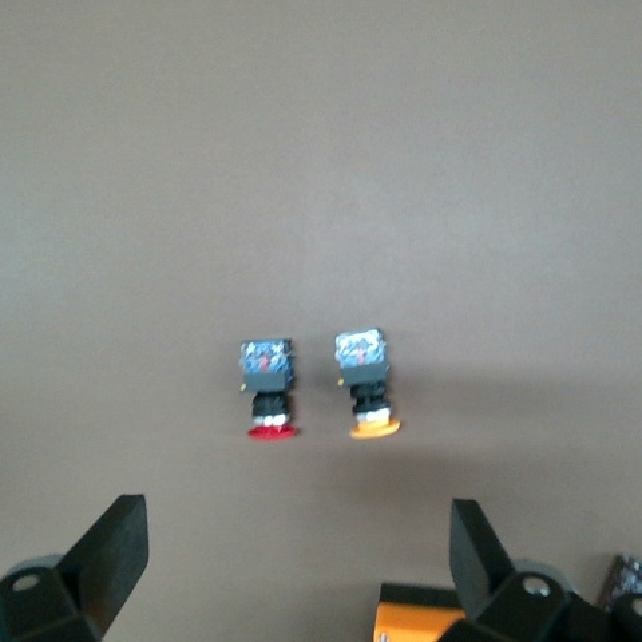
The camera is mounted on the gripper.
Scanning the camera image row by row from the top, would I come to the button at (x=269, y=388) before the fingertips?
Yes.
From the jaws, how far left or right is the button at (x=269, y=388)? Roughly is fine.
Left: 4 cm.
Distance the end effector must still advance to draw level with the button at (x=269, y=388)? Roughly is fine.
23 cm.
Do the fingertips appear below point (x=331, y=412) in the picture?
Yes.
